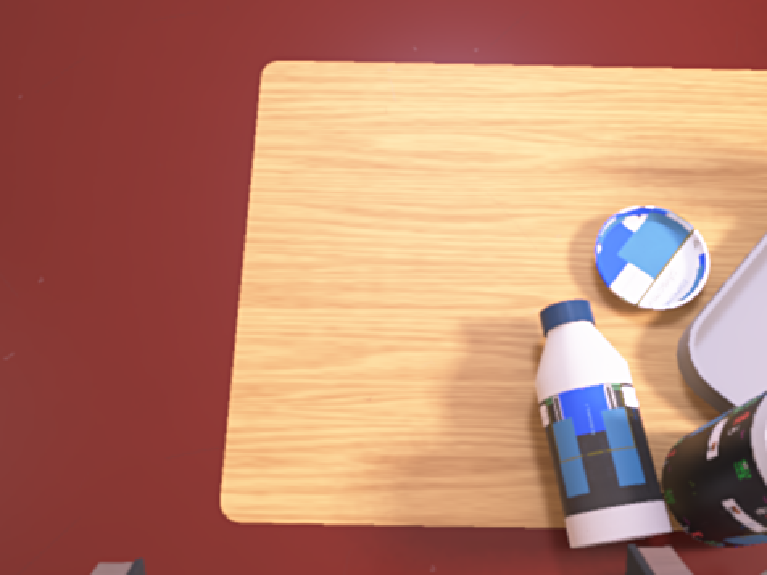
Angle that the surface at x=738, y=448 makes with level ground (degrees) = 90
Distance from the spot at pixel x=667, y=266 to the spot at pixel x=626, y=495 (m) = 0.166
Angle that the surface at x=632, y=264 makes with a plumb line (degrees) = 90
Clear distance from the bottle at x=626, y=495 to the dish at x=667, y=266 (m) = 0.028
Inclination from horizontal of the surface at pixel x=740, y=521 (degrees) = 90
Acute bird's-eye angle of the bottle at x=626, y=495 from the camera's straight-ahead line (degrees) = 7
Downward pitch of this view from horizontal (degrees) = 67
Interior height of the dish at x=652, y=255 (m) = 0.009
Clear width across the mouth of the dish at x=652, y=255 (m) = 0.067
